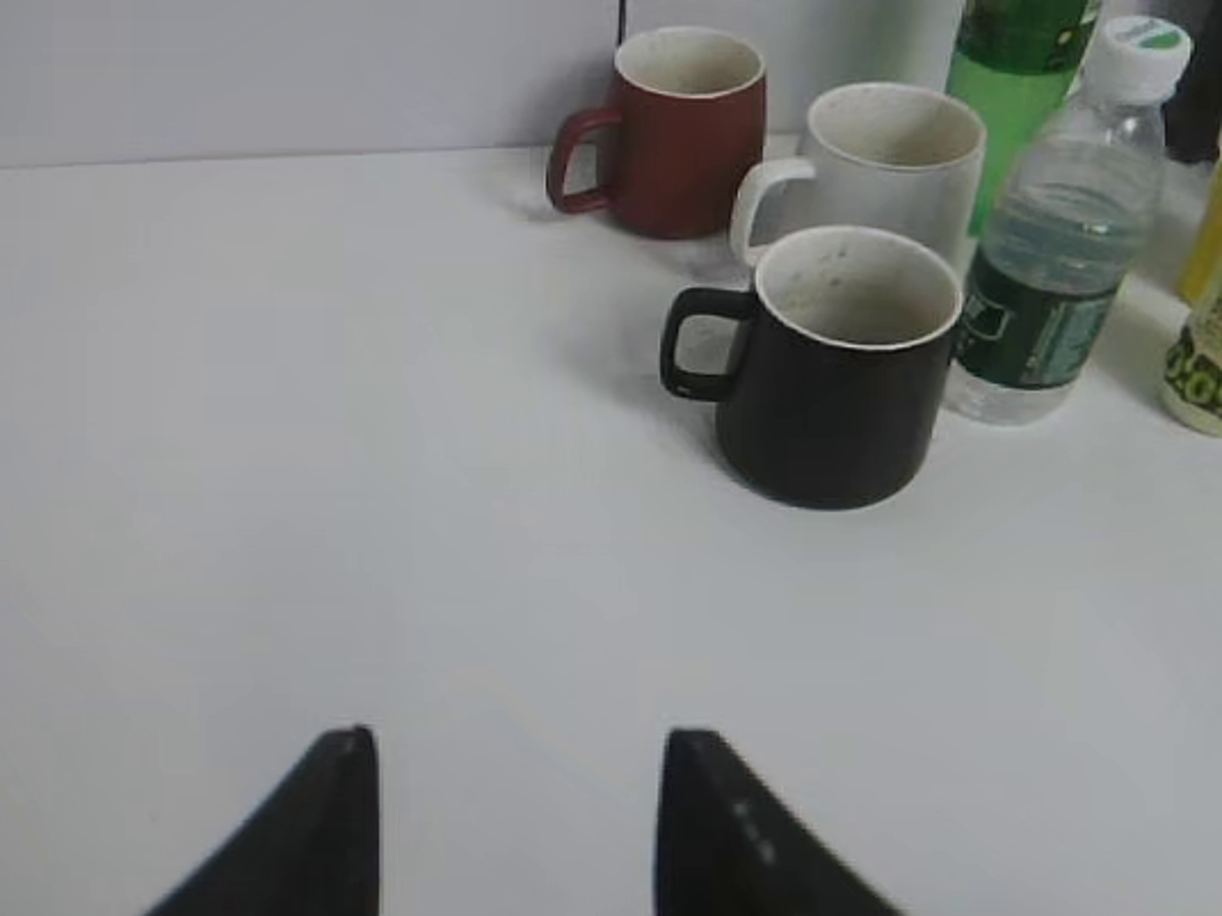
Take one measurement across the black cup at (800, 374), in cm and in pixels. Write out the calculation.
Physical span ≈ 11.6 cm
Edges: (773, 497), (833, 227)
Span in the image = √((833 − 773)² + (497 − 227)²) = 277 px
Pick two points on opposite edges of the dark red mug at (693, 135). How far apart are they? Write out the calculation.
Physical span ≈ 9.0 cm
Edges: (594, 108), (759, 154)
Span in the image = √((759 − 594)² + (154 − 108)²) = 171 px
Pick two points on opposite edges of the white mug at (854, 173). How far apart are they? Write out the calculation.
Physical span ≈ 10.2 cm
Edges: (750, 173), (978, 173)
Span in the image = 978 − 750 = 228 px
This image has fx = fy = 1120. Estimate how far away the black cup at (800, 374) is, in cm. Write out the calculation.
Distance from the camera = focal length × physical span ÷ span in the image = 1120 × 11.6 ÷ 277 = 46.9 cm
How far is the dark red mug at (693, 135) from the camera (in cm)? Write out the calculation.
Distance from the camera = focal length × physical span ÷ span in the image = 1120 × 9.0 ÷ 171 = 58.9 cm
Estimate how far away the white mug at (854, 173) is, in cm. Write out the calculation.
Distance from the camera = focal length × physical span ÷ span in the image = 1120 × 10.2 ÷ 228 = 50.1 cm
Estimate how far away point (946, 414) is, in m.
0.521
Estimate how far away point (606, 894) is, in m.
0.363
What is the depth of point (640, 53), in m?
0.607
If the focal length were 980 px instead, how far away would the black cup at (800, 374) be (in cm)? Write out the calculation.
Distance from the camera = focal length × physical span ÷ span in the image = 980 × 11.6 ÷ 277 = 41.0 cm
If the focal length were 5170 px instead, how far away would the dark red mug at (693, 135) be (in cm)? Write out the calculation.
Distance from the camera = focal length × physical span ÷ span in the image = 5170 × 9.0 ÷ 171 = 272.1 cm
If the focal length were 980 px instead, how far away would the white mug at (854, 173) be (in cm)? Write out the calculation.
Distance from the camera = focal length × physical span ÷ span in the image = 980 × 10.2 ÷ 228 = 43.8 cm
